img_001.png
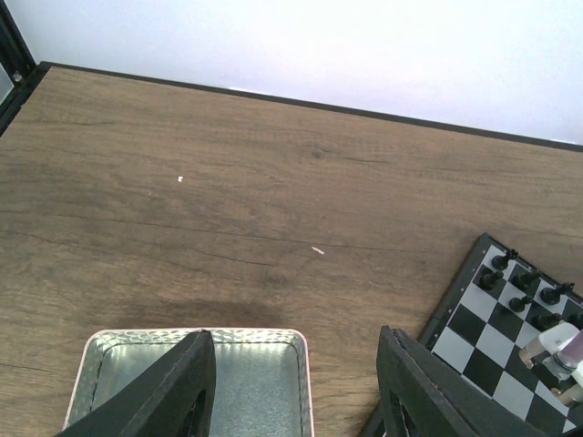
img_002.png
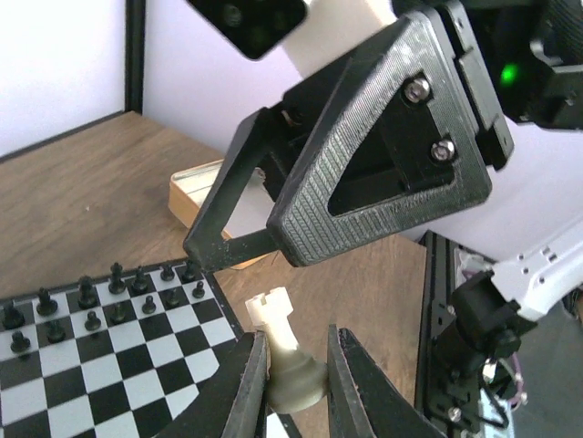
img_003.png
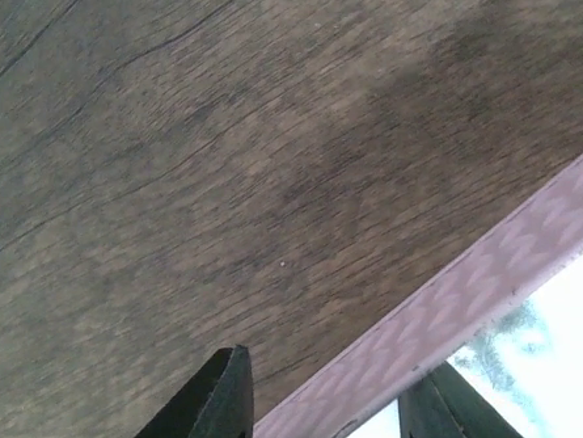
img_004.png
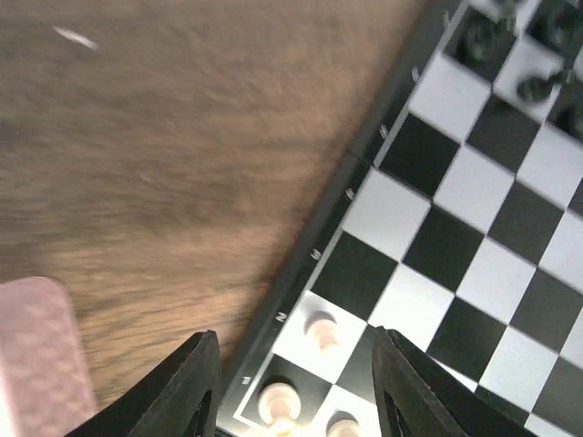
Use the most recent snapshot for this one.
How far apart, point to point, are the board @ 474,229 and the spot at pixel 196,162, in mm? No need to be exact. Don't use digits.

One hundred thirty-seven millimetres.

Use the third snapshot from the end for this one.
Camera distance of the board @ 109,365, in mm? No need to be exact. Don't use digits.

Three hundred sixty-two millimetres.

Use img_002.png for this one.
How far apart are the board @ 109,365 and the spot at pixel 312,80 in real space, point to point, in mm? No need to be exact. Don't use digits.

Three hundred fifty-six millimetres.

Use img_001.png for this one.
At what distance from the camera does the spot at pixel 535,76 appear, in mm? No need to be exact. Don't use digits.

Five hundred four millimetres.

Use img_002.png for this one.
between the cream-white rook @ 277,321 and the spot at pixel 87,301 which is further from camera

The spot at pixel 87,301.

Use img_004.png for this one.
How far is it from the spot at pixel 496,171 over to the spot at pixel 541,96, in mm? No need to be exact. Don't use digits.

Forty-one millimetres.

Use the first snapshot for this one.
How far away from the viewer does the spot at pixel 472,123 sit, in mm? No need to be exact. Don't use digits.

Five hundred eighty-three millimetres.

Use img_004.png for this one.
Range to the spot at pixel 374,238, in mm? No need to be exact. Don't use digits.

One hundred sixty-four millimetres.

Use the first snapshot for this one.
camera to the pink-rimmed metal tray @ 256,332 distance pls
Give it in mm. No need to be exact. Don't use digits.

Three hundred six millimetres.

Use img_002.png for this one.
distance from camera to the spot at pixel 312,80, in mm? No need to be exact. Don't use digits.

One hundred forty-eight millimetres.

